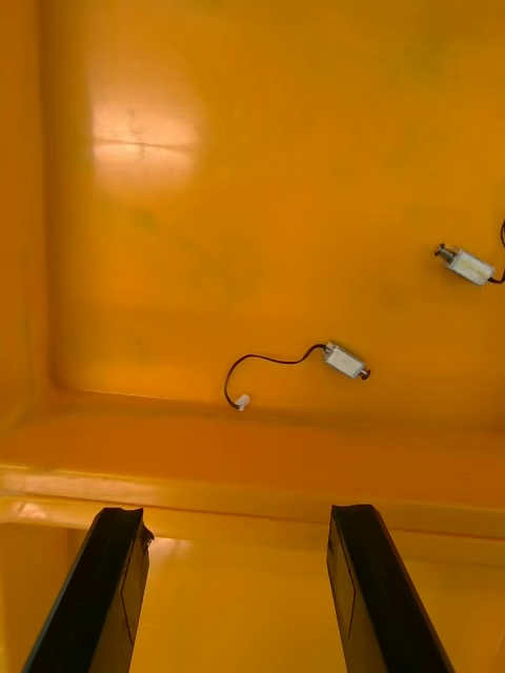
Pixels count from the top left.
Q: For my depth test, please say which of the surface at [38, 394] and the surface at [342, 672] is the farther object.
A: The surface at [342, 672].
Q: camera to the surface at [53, 531] longer than camera to the surface at [277, 453]?
A: Yes.
Q: How far apart, point to point, are the surface at [342, 672] and the surface at [246, 442] (cm)?
A: About 22.0 cm.
Q: What's the distance from my viewpoint to the surface at [161, 362] (cm)?
A: About 23.2 cm.
Q: So how far away from us is the surface at [246, 442] in this picture (cm)?
A: About 21.2 cm.
Q: depth of the surface at [347, 342]
Report lengths in cm.
A: About 22.6 cm.
Q: Distance from the surface at [161, 362] to the surface at [277, 453] (cm)?
A: About 8.1 cm.
